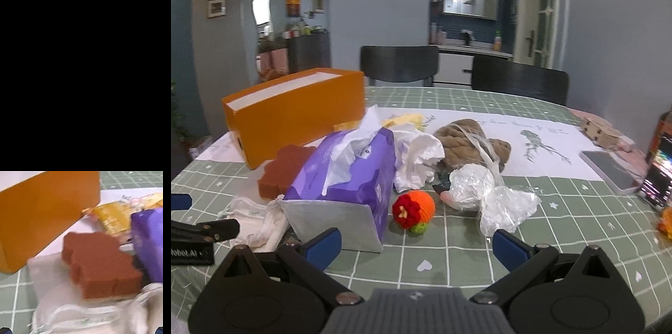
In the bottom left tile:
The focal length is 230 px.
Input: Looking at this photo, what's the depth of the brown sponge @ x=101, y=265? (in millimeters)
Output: roughly 250mm
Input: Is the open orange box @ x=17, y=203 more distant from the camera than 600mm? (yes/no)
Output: no
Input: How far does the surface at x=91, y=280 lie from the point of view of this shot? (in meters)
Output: roughly 0.229m
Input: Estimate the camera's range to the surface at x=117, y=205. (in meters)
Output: roughly 0.410m
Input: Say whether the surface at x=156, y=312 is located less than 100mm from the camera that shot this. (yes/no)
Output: no
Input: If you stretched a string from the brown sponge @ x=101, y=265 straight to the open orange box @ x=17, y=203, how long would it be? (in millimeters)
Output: roughly 137mm
